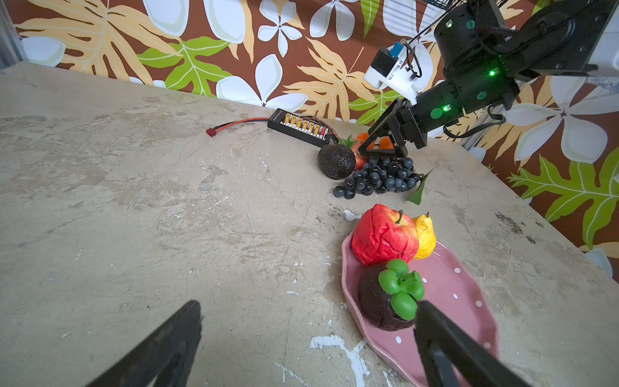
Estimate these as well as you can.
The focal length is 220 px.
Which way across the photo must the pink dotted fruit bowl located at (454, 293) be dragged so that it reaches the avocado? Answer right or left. left
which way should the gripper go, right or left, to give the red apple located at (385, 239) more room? left
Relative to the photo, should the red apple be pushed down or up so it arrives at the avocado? up
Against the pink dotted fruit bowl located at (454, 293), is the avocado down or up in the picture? up
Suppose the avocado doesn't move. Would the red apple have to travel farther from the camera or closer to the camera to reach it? farther
